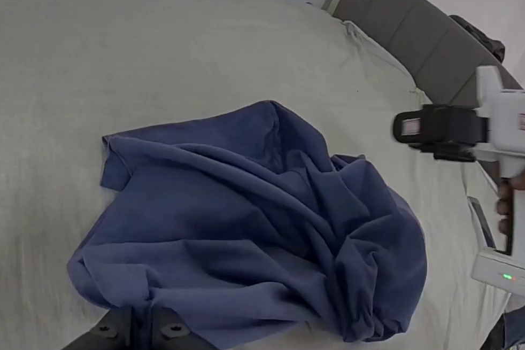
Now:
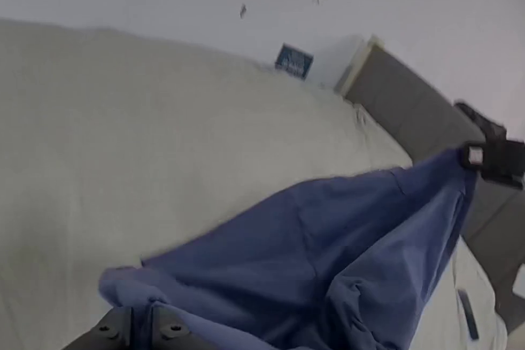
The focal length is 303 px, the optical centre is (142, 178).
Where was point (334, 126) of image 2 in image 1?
[324, 36]
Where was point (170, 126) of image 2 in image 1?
[142, 29]
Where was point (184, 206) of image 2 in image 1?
[158, 93]
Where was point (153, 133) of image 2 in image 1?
[123, 35]
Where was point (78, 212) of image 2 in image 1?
[41, 103]
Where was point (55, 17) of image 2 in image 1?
out of view
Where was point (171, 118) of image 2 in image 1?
[143, 23]
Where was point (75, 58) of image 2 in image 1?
out of view
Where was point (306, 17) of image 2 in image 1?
out of view
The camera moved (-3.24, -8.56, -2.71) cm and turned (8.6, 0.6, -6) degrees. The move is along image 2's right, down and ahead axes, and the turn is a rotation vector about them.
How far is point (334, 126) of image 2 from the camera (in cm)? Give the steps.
Same point in image 1: (324, 36)
Lens distortion: too large to triangulate
Estimated depth ≈ 79.0 cm
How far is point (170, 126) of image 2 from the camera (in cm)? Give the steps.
Same point in image 1: (142, 29)
Lens distortion: too large to triangulate
Estimated depth ≈ 53.5 cm
